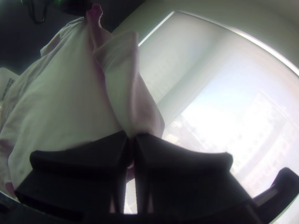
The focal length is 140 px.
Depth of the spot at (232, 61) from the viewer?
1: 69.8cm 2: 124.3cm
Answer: 1
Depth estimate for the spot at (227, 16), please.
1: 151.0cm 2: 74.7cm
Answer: 2
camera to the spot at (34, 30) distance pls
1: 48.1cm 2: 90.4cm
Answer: 2
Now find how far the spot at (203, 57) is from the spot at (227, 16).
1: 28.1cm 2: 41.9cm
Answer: 2
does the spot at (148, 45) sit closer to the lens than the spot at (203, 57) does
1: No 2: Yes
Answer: 1
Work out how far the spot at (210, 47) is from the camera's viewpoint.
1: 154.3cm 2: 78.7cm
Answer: 2
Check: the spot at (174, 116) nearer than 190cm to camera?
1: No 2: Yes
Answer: 2
